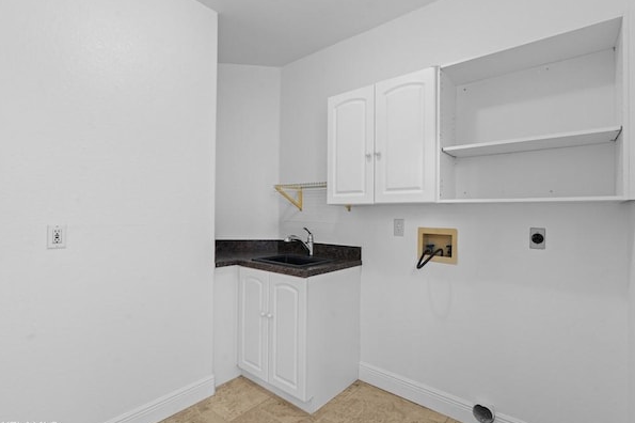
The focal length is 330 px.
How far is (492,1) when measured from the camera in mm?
1831

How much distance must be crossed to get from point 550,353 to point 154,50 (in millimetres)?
2713

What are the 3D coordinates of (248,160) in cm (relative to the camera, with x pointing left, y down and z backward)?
(63, -46, -303)

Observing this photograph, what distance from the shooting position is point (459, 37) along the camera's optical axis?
1.96 meters

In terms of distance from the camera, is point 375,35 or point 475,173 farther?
point 375,35

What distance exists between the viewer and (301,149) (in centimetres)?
288

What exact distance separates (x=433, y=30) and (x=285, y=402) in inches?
101

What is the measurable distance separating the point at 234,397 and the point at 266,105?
2.37m

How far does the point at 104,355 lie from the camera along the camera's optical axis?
1.75 m

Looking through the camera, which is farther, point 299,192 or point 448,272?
point 299,192

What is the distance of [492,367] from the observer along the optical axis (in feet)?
6.01

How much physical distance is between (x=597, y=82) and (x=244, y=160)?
8.16 ft

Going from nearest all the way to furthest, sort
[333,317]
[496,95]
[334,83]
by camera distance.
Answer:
1. [496,95]
2. [333,317]
3. [334,83]

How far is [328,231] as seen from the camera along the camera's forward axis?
2.68m

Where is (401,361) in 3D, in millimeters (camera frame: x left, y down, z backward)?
(-571, 1014, -2216)

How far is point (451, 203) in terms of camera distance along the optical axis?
1.87 m

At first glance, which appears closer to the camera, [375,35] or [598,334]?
[598,334]

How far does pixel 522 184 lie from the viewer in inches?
68.0

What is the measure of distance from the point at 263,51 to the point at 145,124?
1311 millimetres

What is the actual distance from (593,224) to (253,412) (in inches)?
83.7

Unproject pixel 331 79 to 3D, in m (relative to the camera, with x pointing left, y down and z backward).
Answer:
(-0.11, -1.05, -2.63)

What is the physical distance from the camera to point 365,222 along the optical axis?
95.4 inches

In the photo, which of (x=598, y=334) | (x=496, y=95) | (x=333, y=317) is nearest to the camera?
(x=598, y=334)
